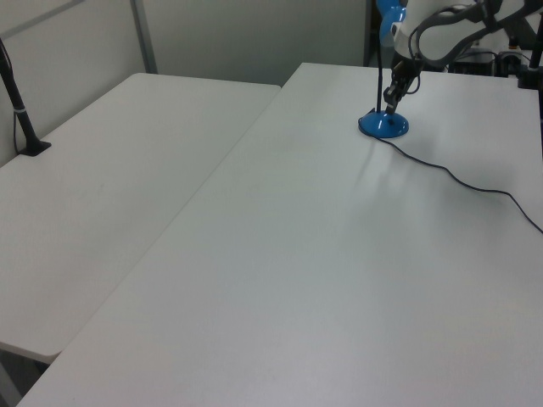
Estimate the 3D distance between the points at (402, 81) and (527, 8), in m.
0.36
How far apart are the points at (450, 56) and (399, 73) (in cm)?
20.0
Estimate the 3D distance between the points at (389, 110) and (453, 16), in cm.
35.9
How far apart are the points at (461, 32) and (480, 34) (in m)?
0.03
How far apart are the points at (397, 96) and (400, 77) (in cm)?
6.6
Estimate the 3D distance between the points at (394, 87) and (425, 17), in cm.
18.6
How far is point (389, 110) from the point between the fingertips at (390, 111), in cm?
1.8
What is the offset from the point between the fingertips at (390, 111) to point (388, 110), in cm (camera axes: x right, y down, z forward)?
-1.0, 0.1, -1.6
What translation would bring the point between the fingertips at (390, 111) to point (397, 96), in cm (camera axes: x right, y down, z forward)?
0.3, -2.8, -5.9
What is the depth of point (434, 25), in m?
1.02
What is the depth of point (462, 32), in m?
0.99
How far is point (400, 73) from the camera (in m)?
1.22
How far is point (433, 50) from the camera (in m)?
1.03
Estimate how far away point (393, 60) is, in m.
1.23
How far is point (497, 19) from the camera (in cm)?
95.0
